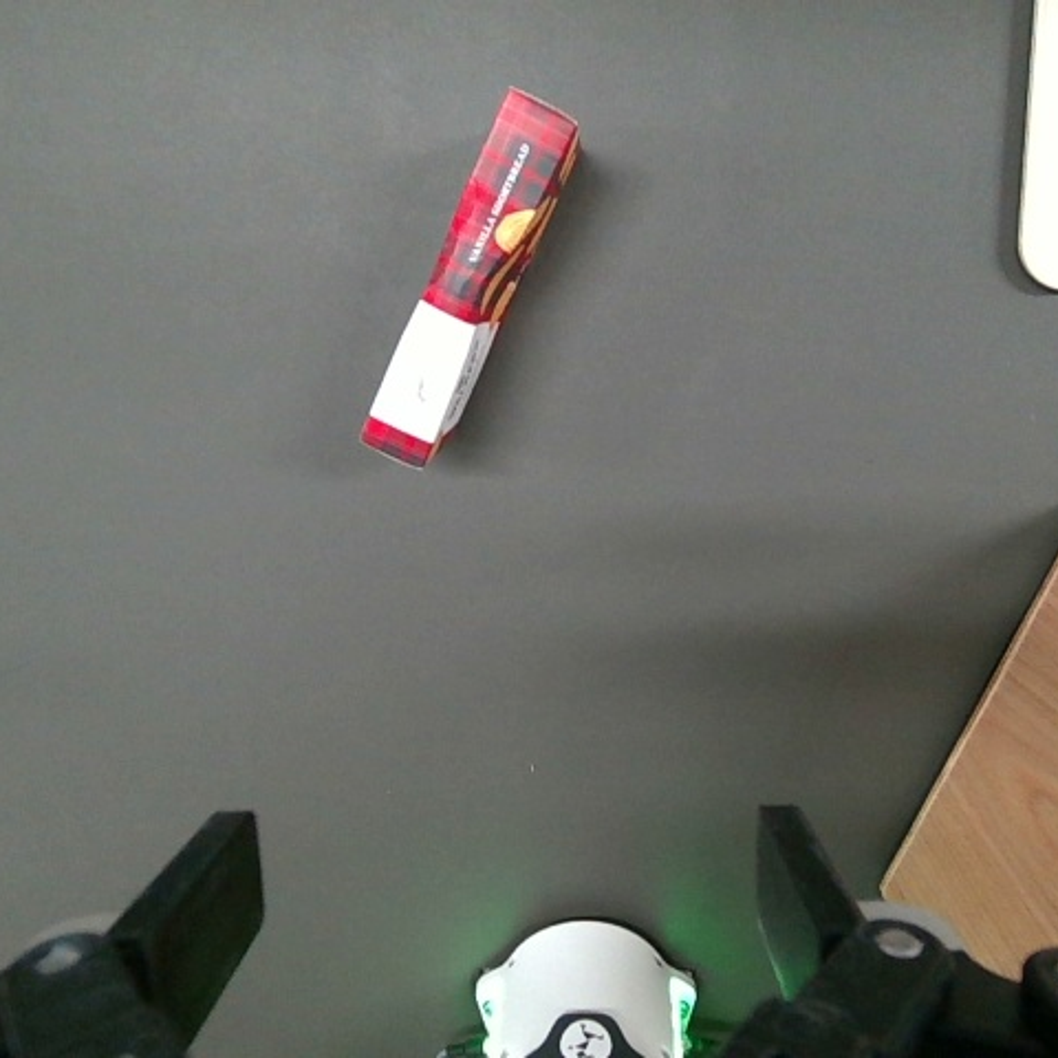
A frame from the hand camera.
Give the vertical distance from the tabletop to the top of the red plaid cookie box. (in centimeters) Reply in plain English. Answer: Its top is 9.6 cm up.
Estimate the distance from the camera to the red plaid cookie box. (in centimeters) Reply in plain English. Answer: Approximately 46.4 cm.
